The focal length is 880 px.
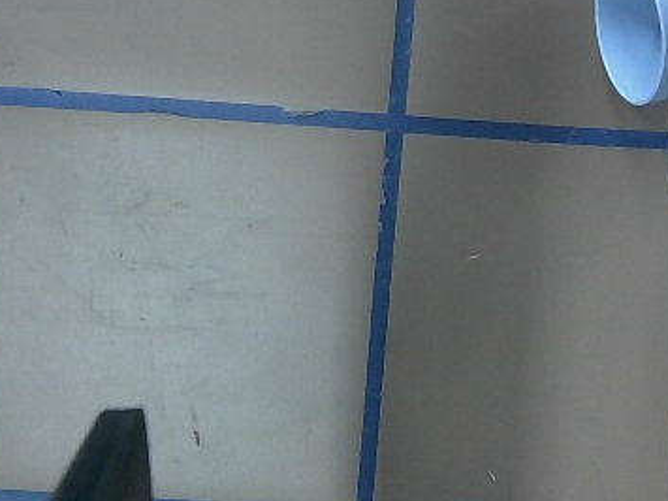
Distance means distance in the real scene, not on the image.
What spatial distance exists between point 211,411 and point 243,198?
0.126 meters

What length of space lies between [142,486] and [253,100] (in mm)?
360

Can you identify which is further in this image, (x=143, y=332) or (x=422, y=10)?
(x=143, y=332)

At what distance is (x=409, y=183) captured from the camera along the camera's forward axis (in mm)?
491

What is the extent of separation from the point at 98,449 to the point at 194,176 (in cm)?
37.0

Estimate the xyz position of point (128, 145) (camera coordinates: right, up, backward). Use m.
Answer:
(-0.113, 0.058, -0.487)

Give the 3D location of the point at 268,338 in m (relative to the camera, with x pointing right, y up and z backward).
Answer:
(-0.038, -0.050, -0.509)

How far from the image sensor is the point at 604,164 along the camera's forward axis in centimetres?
48.8

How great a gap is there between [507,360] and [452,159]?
122 millimetres

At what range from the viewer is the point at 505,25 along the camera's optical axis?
474mm

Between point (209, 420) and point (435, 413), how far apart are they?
0.131 metres

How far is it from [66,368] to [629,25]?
36.4 centimetres

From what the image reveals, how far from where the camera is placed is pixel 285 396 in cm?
51.5

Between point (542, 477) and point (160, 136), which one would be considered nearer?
point (160, 136)

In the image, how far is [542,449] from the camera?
52.1 cm

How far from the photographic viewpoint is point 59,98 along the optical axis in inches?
19.00

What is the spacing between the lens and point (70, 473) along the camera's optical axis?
12.5 cm

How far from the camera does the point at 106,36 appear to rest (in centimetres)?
47.6

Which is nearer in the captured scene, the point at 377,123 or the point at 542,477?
the point at 377,123

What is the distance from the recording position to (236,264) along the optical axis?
1.641 feet

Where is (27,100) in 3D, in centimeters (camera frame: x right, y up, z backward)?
(-16.8, 8.2, -48.3)
